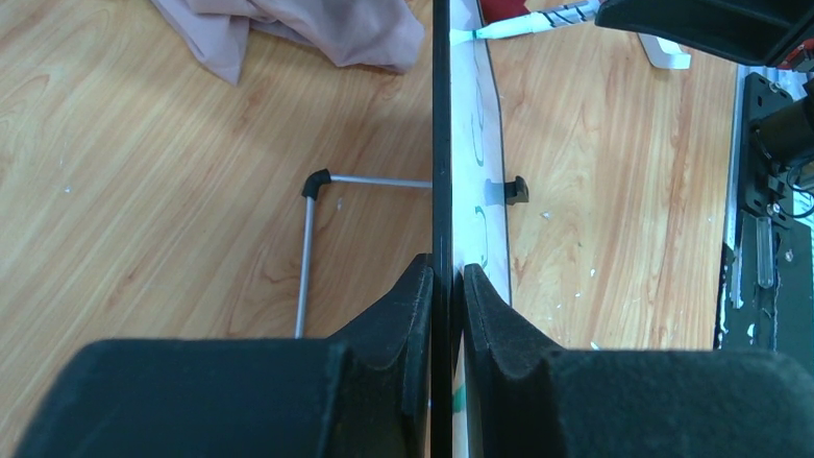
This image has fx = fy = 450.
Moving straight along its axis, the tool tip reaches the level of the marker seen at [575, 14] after 0.120 m.
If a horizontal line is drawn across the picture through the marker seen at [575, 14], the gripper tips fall below it.
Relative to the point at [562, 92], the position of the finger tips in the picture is lower.
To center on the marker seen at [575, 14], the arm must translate right.
